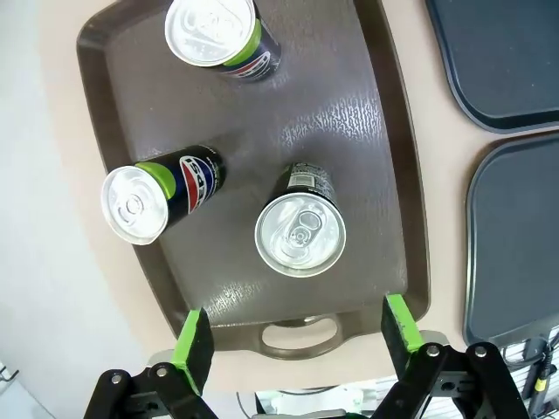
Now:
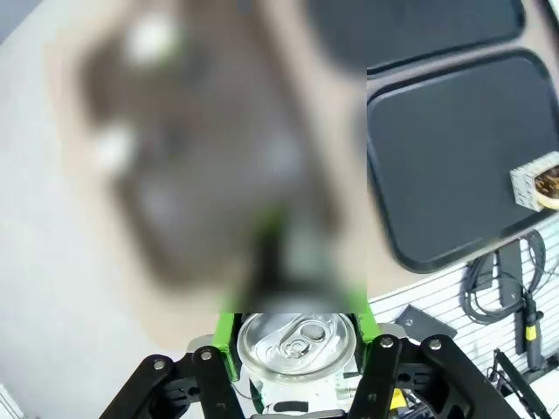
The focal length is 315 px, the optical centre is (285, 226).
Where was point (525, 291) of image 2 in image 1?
[548, 347]
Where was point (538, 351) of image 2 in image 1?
[542, 400]
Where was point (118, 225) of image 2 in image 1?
[128, 253]
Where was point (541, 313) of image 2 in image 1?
[554, 369]
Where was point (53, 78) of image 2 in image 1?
[51, 40]
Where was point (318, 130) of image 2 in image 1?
[424, 184]
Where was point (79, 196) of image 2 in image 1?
[77, 207]
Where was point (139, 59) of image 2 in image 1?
hidden
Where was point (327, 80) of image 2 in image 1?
[450, 119]
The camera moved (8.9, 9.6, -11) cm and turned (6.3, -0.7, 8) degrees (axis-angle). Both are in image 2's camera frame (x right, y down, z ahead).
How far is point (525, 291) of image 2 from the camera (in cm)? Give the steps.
Same point in image 1: (548, 347)
Lens distortion: too large to triangulate
Estimated depth ≈ 58.8 cm
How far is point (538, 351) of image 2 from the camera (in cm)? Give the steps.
Same point in image 1: (542, 400)
Lens distortion: too large to triangulate
Estimated depth ≈ 60.2 cm
